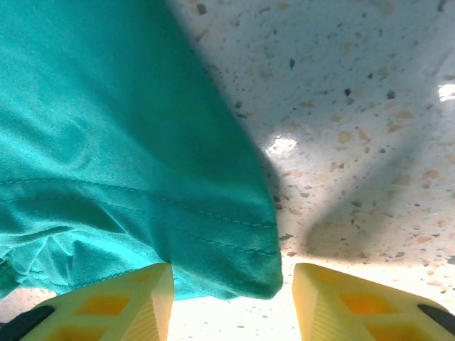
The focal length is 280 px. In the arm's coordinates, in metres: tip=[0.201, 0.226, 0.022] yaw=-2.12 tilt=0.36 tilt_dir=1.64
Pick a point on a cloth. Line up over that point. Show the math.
Cloth: at (130, 170)
Spot straight below the gripper: (236, 265)
Gap right in the picture ≈ -0.035 m
Gap up in the picture ≈ 0.032 m
Picture right, in the arm's axes = (cos(yaw), sin(yaw)) = (cos(-2.12), sin(-2.12)) = (-0.522, -0.853)
Picture up, in the arm's axes = (-sin(yaw), cos(yaw)) = (0.853, -0.522)
Move = gap right · picture right + gap up · picture up = -0.035 · (-0.522, -0.853) + 0.032 · (0.853, -0.522) = (0.046, 0.013) m
Target = tip + move = (0.201, 0.226) + (0.046, 0.013) = (0.247, 0.239) m
Length of the move = √(0.046² + 0.013²) = 0.048 m
Already lined up (within 0.02 m)? 0.048 ≥ 0.02, so no
